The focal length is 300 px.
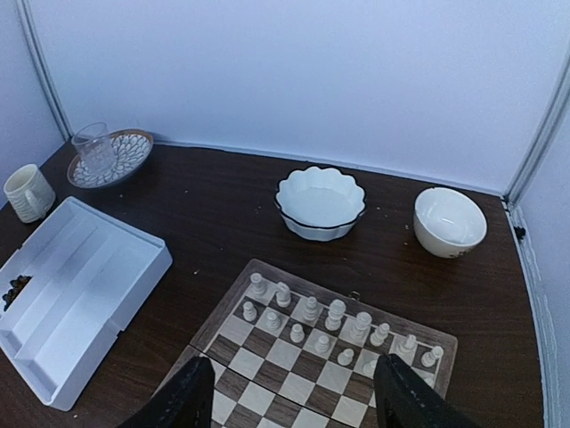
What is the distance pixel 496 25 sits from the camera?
0.343 m

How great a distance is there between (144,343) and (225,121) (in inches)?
17.80

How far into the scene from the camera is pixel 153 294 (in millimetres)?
381

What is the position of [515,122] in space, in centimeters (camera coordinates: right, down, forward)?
(42.5, -16.7, 44.2)

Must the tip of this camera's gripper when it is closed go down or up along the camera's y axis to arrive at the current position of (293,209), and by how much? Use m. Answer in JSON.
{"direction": "up", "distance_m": 0.057}

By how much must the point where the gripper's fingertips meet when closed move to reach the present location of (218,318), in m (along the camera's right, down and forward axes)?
(-0.085, 0.072, 0.244)

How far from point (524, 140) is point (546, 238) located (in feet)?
0.636

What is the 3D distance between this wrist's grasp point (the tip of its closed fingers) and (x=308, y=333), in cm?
24.8

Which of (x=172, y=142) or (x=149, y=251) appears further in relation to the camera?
(x=172, y=142)

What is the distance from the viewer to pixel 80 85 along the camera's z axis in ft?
1.994

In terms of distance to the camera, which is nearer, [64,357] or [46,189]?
[64,357]

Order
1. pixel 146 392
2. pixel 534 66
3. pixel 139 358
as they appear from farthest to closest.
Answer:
pixel 534 66, pixel 139 358, pixel 146 392

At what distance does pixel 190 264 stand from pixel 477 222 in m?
0.436

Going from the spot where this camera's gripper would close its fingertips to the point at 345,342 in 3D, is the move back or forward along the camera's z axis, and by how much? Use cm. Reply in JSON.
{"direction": "forward", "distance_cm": 22.3}

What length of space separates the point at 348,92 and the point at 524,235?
0.458m

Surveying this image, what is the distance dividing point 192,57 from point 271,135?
0.739 feet

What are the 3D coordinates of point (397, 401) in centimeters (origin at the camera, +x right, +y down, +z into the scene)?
(3.1, 5.5, 7.2)

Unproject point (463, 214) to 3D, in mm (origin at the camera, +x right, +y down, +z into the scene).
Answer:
(275, 5, 425)

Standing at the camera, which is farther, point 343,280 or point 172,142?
point 172,142

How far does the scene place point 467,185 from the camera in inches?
22.03

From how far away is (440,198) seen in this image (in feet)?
1.434

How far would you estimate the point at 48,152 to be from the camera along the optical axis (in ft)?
2.238

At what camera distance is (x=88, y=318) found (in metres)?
0.343

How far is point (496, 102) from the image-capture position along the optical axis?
0.430 m

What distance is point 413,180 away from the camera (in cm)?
55.2

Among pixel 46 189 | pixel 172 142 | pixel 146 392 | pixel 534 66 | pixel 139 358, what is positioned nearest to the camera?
pixel 146 392

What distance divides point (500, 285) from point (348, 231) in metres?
0.262
